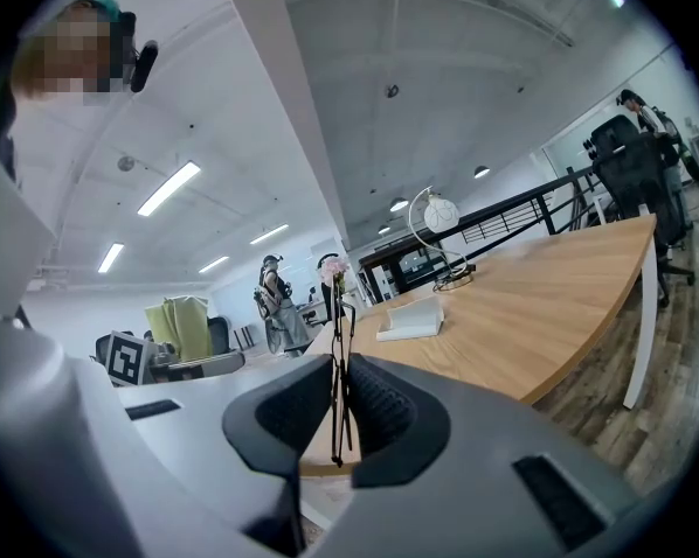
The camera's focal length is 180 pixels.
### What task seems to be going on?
Holding a thin, dark wiry object near a table

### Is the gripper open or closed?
Nearly closed, on a thin dark object

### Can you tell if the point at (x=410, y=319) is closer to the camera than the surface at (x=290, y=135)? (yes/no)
yes

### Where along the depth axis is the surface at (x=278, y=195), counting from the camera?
3.92 m

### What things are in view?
Wooden table, lamp, office chair, people, marker board, yellow-green cloth, railing, ceiling lights

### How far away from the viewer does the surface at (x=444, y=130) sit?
2.92 m

